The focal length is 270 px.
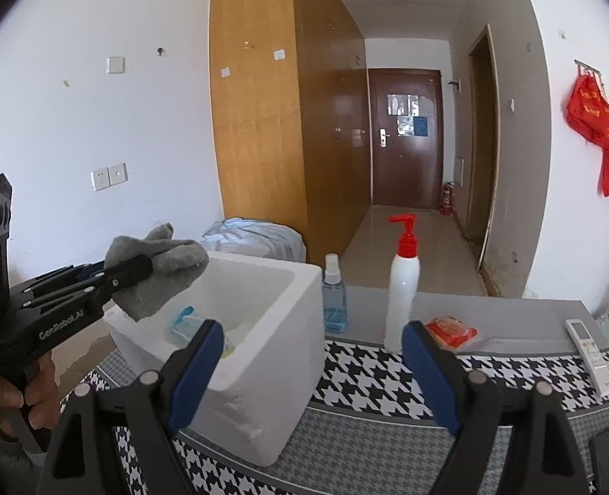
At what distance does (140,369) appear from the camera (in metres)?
0.206

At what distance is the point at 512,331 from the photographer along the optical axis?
33.1 cm

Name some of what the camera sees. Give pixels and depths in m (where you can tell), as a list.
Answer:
- remote [589,349]
- red packet [452,331]: 0.338 m
- foam box [269,346]: 0.183 m
- grey cloth [162,273]: 0.182 m
- blue spray bottle [334,299]: 0.391 m

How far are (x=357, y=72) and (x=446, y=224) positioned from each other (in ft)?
6.914

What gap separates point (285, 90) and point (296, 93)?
0.064 m

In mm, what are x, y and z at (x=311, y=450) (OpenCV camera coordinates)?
(6, 221, 225)

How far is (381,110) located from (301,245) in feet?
9.121

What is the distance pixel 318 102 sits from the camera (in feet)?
4.788

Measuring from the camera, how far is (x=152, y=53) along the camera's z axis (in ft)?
2.913

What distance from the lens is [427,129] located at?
3066 millimetres

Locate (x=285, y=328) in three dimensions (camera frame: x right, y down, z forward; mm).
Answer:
(-16, 66, 207)

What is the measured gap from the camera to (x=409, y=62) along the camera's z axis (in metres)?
2.750

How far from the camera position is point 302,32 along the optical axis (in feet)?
3.668

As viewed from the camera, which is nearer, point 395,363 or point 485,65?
point 395,363

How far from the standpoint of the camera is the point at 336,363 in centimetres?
34.8

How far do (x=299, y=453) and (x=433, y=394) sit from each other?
233mm

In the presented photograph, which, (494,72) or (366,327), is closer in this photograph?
(366,327)
